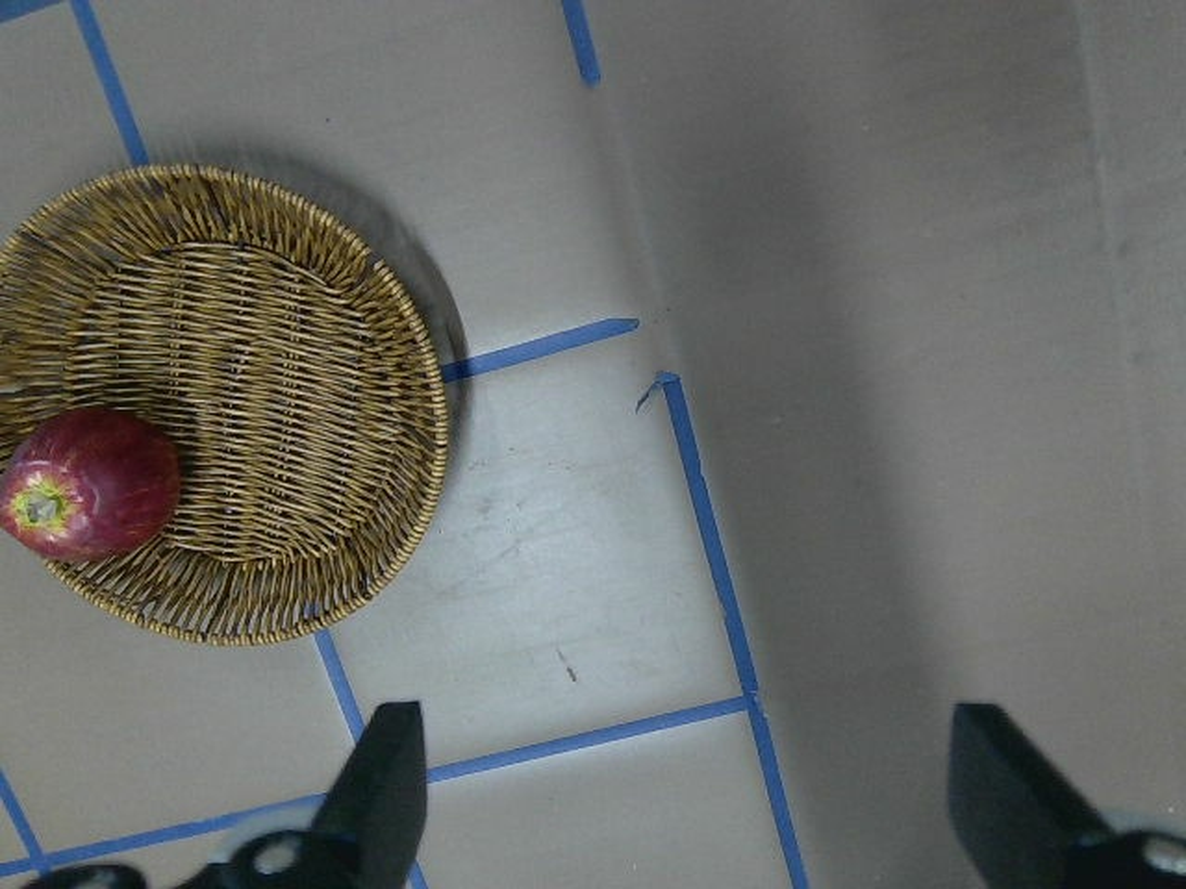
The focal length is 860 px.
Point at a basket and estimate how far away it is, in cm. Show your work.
Position in the image: (191, 297)
Opposite edges: (224, 171), (224, 643)
Apparent span = 643 - 171 = 472 px
Real span: about 24.9 cm
Depth = focal length * real span / apparent span = 860 * 24.9 / 472 = 45.4 cm
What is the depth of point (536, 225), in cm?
44.7
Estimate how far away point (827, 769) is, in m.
0.51
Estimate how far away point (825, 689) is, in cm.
50.3
